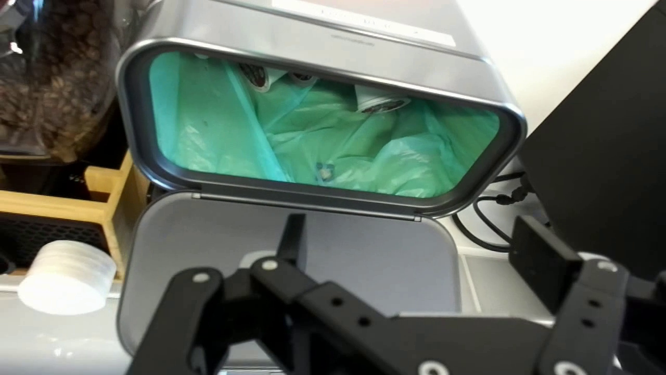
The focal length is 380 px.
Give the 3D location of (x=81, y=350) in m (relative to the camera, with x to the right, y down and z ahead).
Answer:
(-0.242, 0.154, 0.365)

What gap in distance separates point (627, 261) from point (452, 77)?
30.8 cm

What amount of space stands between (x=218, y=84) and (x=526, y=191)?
46.0cm

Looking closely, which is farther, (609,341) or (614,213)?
(614,213)

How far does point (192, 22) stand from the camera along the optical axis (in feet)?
0.630

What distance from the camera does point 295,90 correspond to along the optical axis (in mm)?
343

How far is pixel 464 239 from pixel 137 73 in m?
0.500

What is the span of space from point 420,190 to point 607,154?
0.261 meters

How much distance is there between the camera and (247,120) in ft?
0.956

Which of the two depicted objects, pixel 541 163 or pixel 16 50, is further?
pixel 541 163

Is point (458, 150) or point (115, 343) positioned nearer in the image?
point (458, 150)

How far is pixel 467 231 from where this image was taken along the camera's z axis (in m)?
0.573

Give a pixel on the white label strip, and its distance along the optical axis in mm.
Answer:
(364, 22), 239 mm

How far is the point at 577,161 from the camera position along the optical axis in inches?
17.97

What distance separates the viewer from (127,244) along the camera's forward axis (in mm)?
370

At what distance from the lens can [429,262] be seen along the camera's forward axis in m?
0.287

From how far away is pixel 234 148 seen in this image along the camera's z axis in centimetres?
28.0

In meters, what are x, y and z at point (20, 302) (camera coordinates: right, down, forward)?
(-0.307, 0.111, 0.372)
